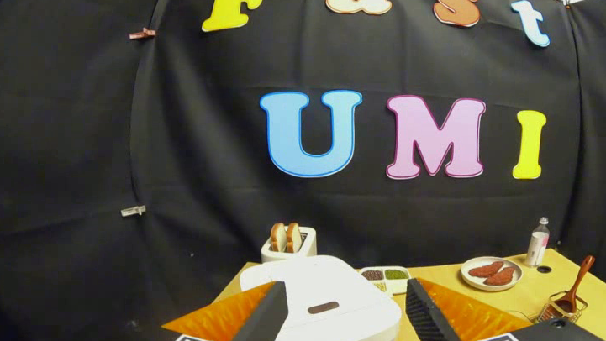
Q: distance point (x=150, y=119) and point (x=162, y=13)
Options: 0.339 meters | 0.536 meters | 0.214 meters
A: 0.536 meters
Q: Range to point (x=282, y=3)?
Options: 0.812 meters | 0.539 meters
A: 0.812 meters
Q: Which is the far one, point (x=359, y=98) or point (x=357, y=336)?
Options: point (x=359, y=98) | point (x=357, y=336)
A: point (x=359, y=98)
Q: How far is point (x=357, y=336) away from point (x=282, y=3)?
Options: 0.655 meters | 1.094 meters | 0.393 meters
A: 1.094 meters
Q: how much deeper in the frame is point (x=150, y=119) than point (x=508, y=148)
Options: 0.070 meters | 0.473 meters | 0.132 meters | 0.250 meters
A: 0.132 meters
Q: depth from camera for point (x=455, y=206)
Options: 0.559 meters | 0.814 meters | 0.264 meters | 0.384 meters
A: 0.814 meters
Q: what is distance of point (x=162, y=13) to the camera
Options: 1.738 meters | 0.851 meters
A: 0.851 meters
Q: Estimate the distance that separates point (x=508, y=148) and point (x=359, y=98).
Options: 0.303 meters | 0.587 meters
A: 0.587 meters
